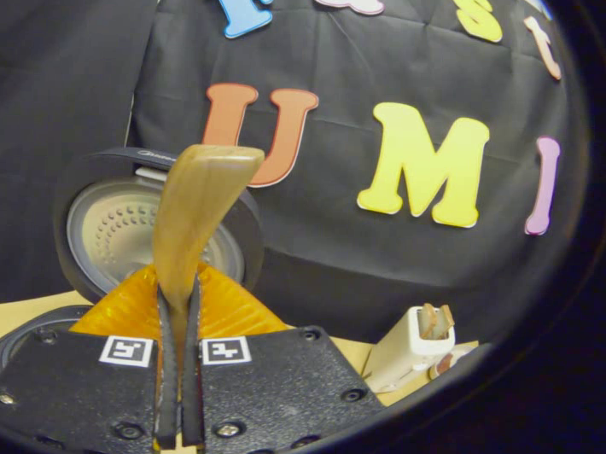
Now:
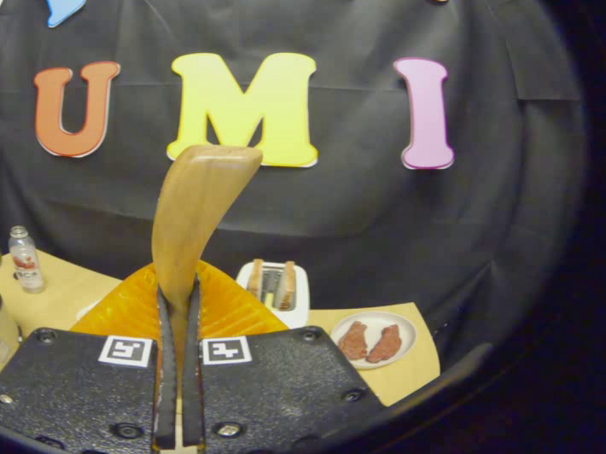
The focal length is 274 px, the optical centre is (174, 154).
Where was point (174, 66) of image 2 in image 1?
[375, 111]
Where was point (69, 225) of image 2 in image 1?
hidden
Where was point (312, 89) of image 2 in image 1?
[485, 157]
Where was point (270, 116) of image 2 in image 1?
[453, 178]
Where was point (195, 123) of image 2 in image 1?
[390, 174]
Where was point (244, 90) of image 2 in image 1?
[436, 149]
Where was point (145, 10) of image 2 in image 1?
[345, 45]
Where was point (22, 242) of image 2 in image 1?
hidden
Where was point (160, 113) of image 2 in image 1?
[356, 158]
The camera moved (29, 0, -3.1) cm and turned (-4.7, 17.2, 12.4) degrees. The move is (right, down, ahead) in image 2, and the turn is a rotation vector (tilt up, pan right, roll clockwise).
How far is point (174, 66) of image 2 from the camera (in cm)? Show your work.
Same point in image 1: (375, 111)
Lens distortion: too large to triangulate
Depth: about 66.1 cm
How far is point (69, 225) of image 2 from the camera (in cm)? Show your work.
Same point in image 1: hidden, so can't triangulate
Depth: about 73.9 cm
